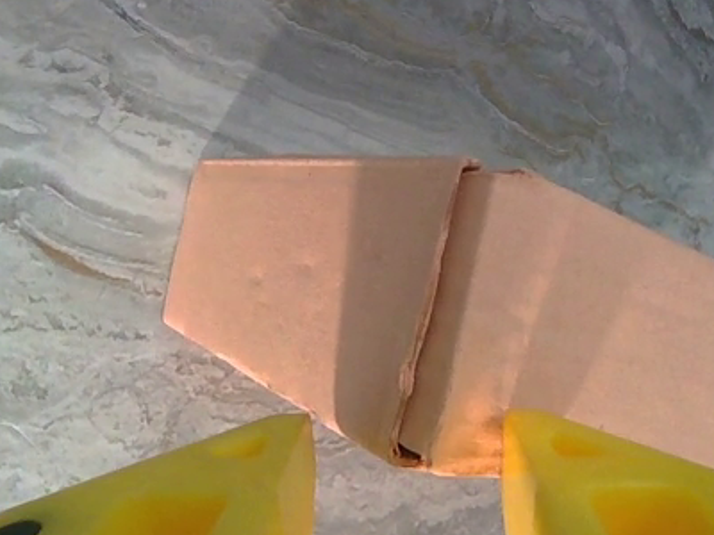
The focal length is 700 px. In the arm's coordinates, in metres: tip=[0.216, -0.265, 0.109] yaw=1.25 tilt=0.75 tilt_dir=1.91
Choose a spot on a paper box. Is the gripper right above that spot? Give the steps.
Paper box: pixel (416, 298)
Going straight down, the gripper lands at: (402, 451)
Error right in the picture ≈ 0.002 m
Error up in the picture ≈ 0.021 m
Picture right, in the arm's axes = (cos(yaw), sin(yaw)) = (cos(1.25), sin(1.25)) = (0.315, 0.949)
Picture up, in the arm's axes = (-sin(yaw), cos(yaw)) = (-0.949, 0.315)
Move = error right × picture right + error up × picture up = 0.002 × (0.315, 0.949) + 0.021 × (-0.949, 0.315) = (-0.019, 0.009) m
Target = tip + move = (0.216, -0.265) + (-0.019, 0.009) = (0.197, -0.256) m
Distance to move = √((-0.019)² + 0.009²) = 0.021 m
Lined up (within 0.02 m)? 0.021 ≥ 0.02, so no
